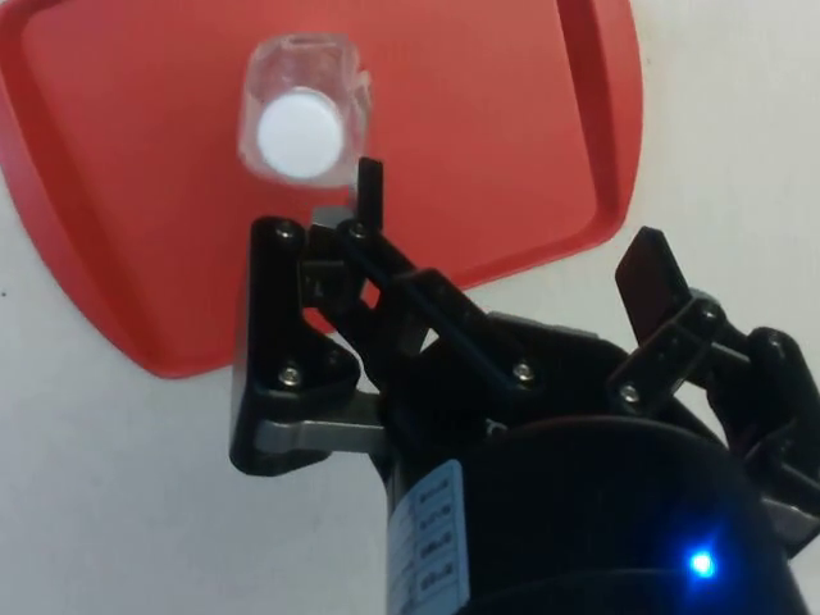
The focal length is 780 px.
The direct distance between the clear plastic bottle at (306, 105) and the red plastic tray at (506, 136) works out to 259mm.
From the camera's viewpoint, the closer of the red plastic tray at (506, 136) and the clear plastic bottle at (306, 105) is the clear plastic bottle.
